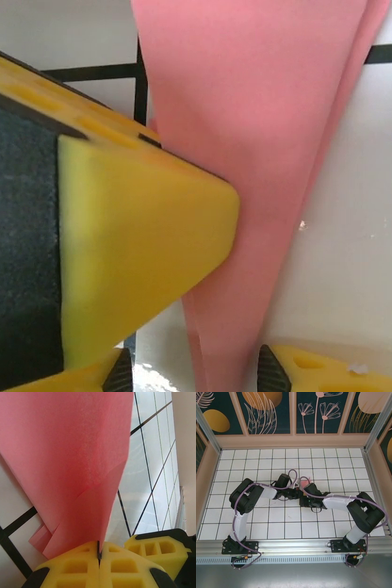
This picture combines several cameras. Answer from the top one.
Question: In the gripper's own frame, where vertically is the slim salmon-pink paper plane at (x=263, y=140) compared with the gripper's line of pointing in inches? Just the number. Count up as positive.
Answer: +2

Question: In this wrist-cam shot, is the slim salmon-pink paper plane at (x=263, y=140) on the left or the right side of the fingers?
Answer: right

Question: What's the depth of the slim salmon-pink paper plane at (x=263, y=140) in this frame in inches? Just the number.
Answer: 3

